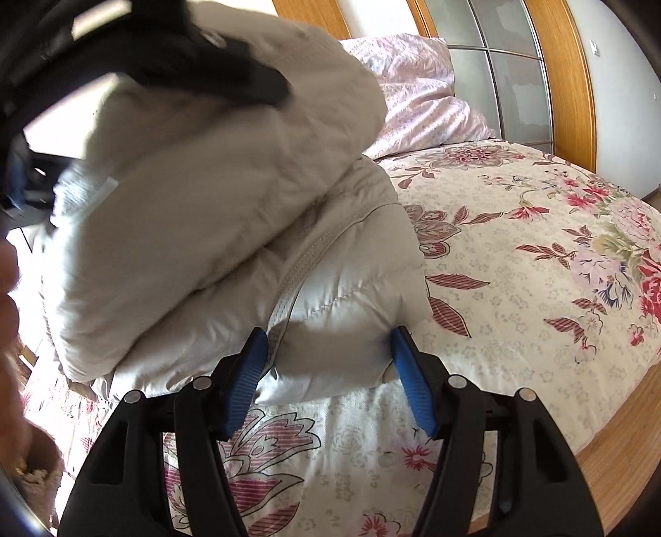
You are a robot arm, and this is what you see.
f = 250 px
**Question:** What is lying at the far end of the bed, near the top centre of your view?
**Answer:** It is a pillow in a pale pink patterned case.

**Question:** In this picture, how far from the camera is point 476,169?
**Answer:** About 30.6cm.

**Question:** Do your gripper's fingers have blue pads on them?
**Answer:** Yes, both fingers have blue pads.

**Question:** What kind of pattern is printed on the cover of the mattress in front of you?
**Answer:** Flowers and leaves

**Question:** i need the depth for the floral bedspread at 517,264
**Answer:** 13.9cm, roughly.

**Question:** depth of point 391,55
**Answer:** Looks like 40.4cm.

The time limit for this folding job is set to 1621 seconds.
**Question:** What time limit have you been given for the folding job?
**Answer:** 1621 seconds

